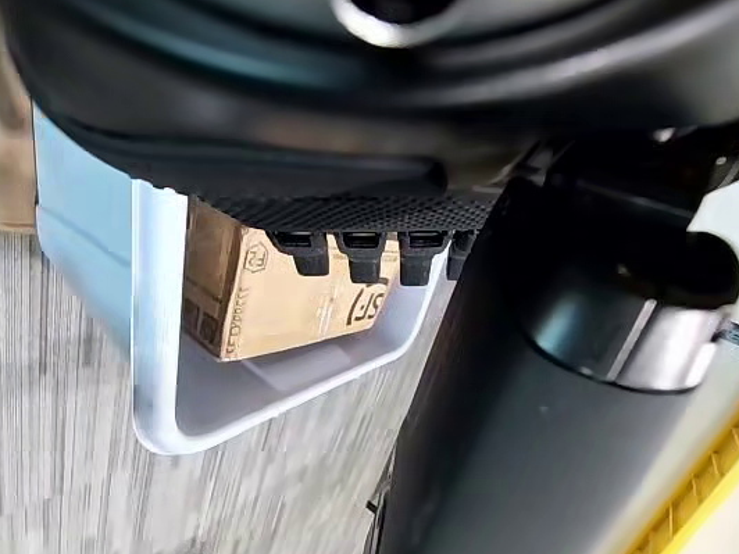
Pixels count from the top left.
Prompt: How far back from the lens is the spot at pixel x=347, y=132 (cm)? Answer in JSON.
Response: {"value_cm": 5.0}

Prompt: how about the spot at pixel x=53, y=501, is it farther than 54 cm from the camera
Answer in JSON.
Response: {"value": true}

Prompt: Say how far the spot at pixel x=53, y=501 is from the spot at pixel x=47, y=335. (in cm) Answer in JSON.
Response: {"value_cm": 39.1}

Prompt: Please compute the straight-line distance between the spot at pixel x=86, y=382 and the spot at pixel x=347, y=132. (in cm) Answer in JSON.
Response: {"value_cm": 95.1}

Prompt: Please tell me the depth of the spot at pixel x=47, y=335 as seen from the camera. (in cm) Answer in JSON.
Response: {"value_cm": 72.8}

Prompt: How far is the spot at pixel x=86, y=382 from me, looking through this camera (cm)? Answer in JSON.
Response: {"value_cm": 81.1}

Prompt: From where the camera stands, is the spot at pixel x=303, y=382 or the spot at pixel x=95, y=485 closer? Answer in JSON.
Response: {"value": "spot at pixel x=303, y=382"}

